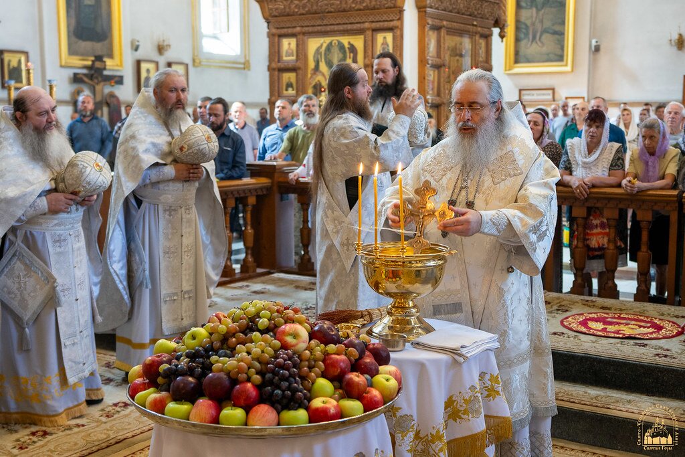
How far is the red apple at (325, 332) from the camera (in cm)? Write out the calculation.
Endpoints: (310, 336), (340, 336)
Real span ≈ 8.8 cm
Apparent span = 340 − 310 = 30 px
Focal length ≈ 810 px
Distance from the camera = focal length × real span ÷ apparent span = 810 × 8.8 ÷ 30 = 237.6 cm
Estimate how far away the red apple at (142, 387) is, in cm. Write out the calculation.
Endpoints: (129, 396), (150, 382)
Real span ≈ 7.2 cm
Apparent span = √((150 − 129)² + (396 − 382)²) = 25 px
Distance from the camera = focal length × real span ÷ apparent span = 810 × 7.2 ÷ 25 = 233.3 cm
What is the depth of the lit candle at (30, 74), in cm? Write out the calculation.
Endpoints: (29, 61), (29, 85)
Real span ≈ 19.5 cm
Apparent span = 85 − 61 = 24 px
Distance from the camera = focal length × real span ÷ apparent span = 810 × 19.5 ÷ 24 = 658.1 cm
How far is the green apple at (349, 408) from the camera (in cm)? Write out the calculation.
Endpoints: (339, 407), (363, 407)
Real span ≈ 6.3 cm
Apparent span = 363 − 339 = 24 px
Distance from the camera = focal length × real span ÷ apparent span = 810 × 6.3 ÷ 24 = 212.6 cm
